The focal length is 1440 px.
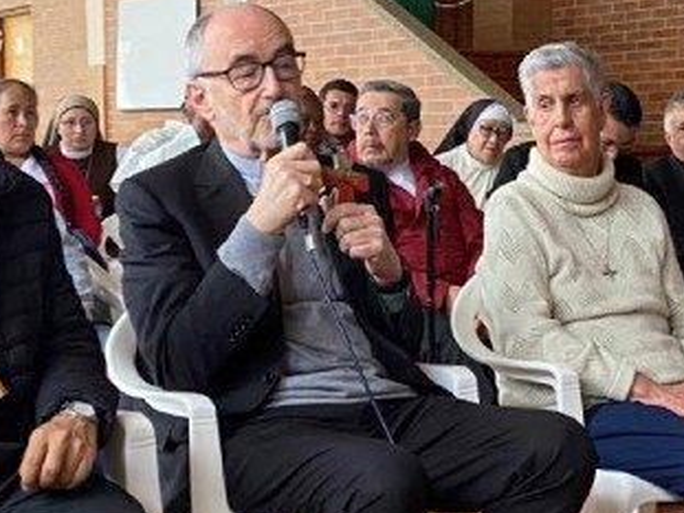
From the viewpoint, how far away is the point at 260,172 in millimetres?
2534

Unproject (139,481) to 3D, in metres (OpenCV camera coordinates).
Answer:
(-0.31, 0.34, 2.23)

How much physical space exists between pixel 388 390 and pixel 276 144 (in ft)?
1.55

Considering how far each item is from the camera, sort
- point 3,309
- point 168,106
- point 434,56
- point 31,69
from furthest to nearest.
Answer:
point 31,69
point 168,106
point 434,56
point 3,309

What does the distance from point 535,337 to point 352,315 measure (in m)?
0.42

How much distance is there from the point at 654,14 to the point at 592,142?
18.7 ft

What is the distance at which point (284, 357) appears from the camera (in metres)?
2.47

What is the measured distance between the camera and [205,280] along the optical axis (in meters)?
2.30

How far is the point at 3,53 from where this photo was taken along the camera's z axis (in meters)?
12.9

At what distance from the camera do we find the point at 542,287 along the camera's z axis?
2796 millimetres

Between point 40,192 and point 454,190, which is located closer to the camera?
point 40,192

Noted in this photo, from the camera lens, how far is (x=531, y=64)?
2903mm

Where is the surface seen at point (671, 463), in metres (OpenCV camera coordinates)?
(0.59, 0.37, 2.56)

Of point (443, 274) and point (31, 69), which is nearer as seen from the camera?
point (443, 274)

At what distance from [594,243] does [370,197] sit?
463mm

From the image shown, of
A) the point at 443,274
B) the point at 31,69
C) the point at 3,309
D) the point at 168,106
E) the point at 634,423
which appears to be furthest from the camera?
the point at 31,69

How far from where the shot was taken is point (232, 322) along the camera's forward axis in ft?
7.49

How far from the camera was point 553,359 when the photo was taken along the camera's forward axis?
2741 mm

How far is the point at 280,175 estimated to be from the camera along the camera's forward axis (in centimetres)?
223

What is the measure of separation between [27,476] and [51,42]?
33.6 feet

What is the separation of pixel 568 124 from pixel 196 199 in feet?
2.65

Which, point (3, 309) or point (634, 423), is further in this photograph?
point (634, 423)

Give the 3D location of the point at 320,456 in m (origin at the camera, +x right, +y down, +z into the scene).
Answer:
(-0.03, 0.31, 2.22)
